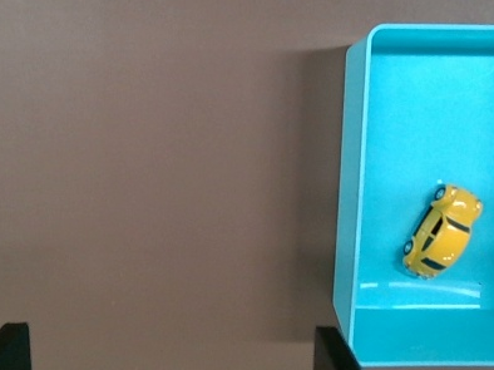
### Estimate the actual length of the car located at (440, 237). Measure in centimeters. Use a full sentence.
Along its longest axis, the car located at (440, 237) measures 10.6 centimeters.

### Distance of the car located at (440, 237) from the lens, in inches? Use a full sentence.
From the lens, the car located at (440, 237) is about 20.3 inches away.

